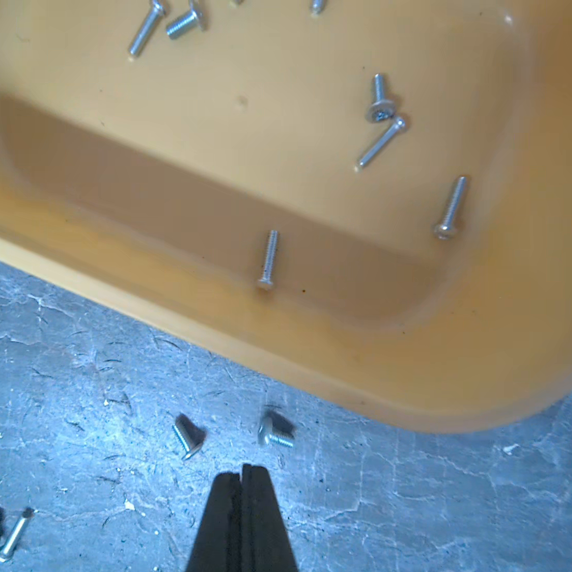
### If we only count the gripper's forward direction, how far is the screw at pixel (446, 229) from the fingertips?
8 cm

### Tell me the sideways offset of the screw at pixel (446, 229) relative to the end effector.
8 cm right

### Vertical offset of the screw at pixel (446, 229) w.r.t. gripper axis, tool frame.
5 cm up

